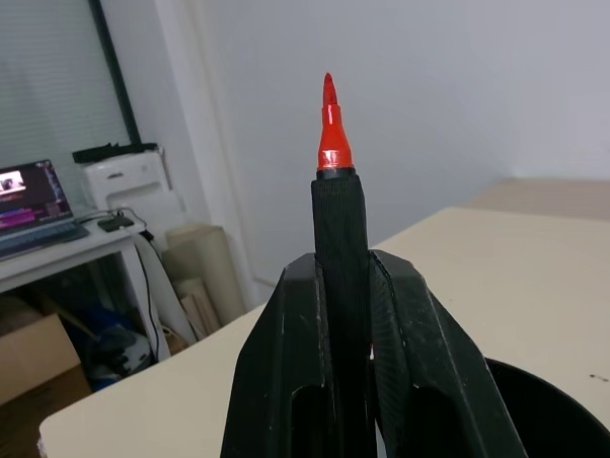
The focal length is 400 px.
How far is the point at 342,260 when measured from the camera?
8.8 cm

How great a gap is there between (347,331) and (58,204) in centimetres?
133.1

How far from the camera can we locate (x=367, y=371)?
0.281 feet

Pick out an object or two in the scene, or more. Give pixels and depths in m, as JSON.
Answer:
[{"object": "dark ribbed marker", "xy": [338, 228], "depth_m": 0.089}]

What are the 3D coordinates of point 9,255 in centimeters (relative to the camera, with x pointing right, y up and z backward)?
(-72.3, -6.6, -97.5)

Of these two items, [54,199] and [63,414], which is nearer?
[63,414]

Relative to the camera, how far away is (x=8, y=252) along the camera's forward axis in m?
0.991

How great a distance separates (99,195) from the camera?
1.365 m

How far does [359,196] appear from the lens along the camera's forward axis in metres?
0.092

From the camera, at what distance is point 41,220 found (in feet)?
3.803

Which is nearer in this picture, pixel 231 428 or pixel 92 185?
pixel 231 428

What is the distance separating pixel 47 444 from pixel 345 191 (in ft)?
1.110

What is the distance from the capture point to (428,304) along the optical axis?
2.81 inches

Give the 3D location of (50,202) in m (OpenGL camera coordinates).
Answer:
(-0.750, 0.079, -1.174)

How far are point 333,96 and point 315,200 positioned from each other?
3.3 cm

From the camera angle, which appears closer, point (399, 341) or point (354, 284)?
point (399, 341)

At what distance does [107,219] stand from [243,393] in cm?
121.2

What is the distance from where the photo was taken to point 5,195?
43.85 inches
